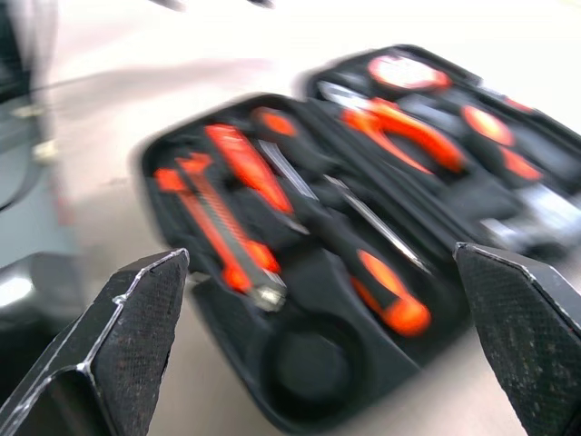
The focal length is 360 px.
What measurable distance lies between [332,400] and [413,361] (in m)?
0.044

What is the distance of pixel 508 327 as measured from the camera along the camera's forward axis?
75mm

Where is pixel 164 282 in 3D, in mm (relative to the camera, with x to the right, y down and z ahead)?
(-29, 15, 86)

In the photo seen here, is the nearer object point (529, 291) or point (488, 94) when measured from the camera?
point (529, 291)

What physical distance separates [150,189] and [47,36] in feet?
1.211

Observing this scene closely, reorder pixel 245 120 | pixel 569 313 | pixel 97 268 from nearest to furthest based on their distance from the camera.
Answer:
pixel 569 313 < pixel 97 268 < pixel 245 120

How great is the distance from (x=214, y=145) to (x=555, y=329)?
25.3 cm

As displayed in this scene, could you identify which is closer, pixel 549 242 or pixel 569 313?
pixel 569 313

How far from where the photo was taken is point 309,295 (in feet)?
0.674

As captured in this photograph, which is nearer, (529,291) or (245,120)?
(529,291)

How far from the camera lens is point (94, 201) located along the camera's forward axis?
11.19 inches

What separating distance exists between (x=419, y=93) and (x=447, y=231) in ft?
0.448

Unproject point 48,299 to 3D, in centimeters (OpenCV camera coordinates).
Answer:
(-20.8, 7.1, 31.0)

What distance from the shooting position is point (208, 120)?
0.293 m

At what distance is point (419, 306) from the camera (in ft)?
0.642

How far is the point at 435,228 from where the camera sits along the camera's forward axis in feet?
0.710

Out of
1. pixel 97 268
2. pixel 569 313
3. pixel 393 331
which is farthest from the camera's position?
pixel 97 268

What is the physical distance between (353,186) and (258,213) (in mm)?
68

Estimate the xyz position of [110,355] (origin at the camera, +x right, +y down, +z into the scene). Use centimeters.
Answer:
(-3.0, 2.3, 6.0)

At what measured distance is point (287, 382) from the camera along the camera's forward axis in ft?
0.589

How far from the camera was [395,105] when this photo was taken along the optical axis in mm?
288

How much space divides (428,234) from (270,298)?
104 millimetres

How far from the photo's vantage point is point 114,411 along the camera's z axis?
0.060 metres
